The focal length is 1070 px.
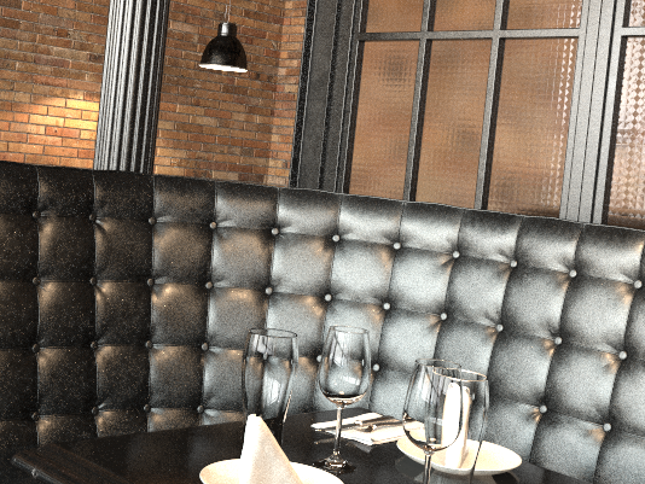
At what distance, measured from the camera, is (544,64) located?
3.34 meters

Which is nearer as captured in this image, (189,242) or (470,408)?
(470,408)

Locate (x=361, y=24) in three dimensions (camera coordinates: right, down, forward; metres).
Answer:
(0.14, -0.80, 3.90)

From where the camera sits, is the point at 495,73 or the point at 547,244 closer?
the point at 547,244

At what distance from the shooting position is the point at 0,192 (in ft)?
8.96

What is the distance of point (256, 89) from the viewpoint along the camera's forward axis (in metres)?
9.06

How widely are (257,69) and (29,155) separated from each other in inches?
88.5

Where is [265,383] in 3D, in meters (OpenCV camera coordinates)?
(-0.10, 0.26, 1.96)

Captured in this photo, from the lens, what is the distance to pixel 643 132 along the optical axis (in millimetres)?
3101

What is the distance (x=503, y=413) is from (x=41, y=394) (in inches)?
46.7

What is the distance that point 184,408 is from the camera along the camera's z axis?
9.90 feet

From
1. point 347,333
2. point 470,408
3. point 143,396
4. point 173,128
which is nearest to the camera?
point 470,408

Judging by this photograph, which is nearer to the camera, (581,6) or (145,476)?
(145,476)

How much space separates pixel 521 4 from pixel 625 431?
1488mm

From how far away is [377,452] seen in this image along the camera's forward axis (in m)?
2.04

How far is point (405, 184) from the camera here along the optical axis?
3.72 m

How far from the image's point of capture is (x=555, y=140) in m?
3.31

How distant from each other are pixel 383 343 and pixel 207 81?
19.7ft

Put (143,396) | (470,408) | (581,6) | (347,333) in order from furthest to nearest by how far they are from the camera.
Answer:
(581,6), (143,396), (347,333), (470,408)

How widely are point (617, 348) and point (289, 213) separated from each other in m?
1.02

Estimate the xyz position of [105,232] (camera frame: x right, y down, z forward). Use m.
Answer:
(-0.60, -0.03, 2.95)

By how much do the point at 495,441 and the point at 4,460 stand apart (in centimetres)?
121

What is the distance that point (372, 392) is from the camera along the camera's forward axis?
3.01 metres
